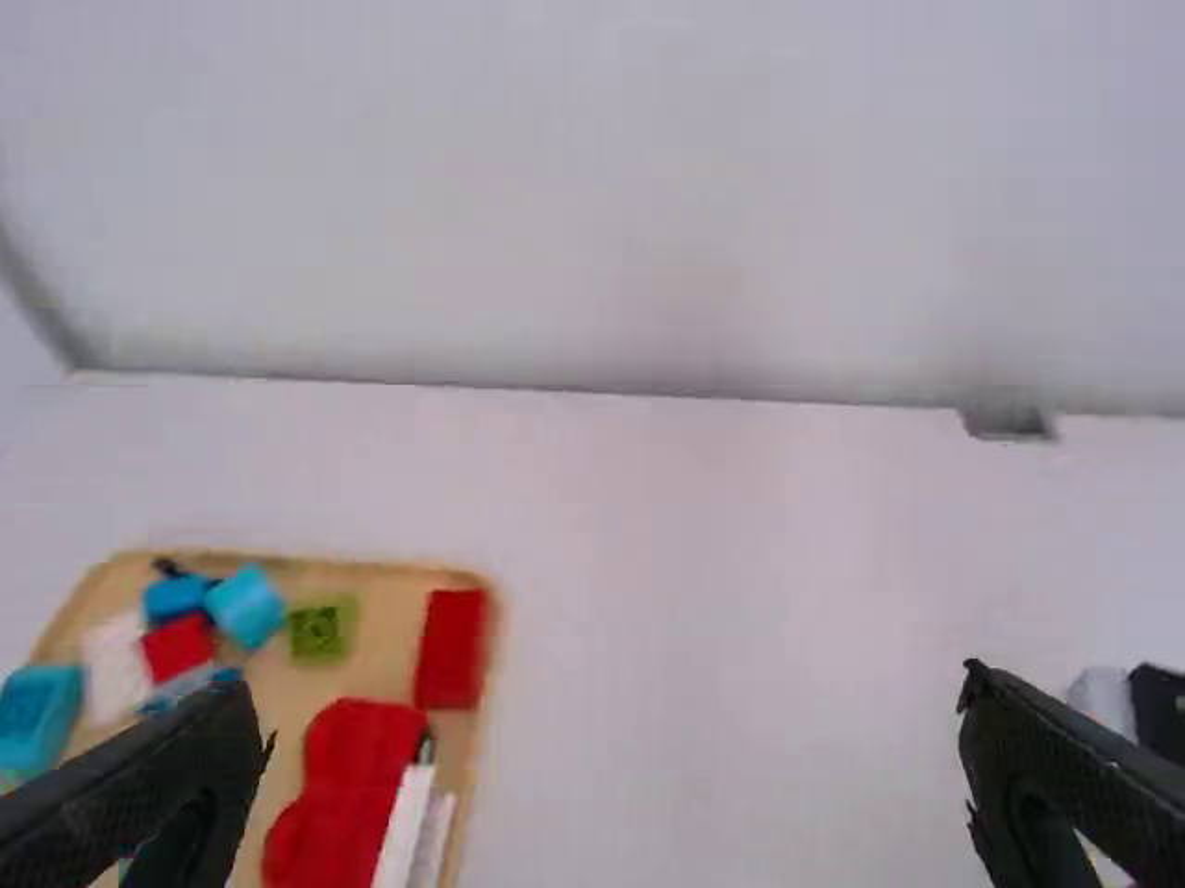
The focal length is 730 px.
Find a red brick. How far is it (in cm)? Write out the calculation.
Location: (450, 648)
Endpoints: (447, 709), (458, 590)
Size in the image = √((458 − 447)² + (709 − 590)²) = 120 px
Real size ≈ 6.7 cm
Distance from the camera = focal length × real size / size in the image = 730 × 6.7 / 120 = 40.8 cm
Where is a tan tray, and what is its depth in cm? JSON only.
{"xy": [350, 570], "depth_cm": 45.5}
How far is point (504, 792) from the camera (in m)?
0.371
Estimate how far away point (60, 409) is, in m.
0.568
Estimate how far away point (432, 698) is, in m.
0.385
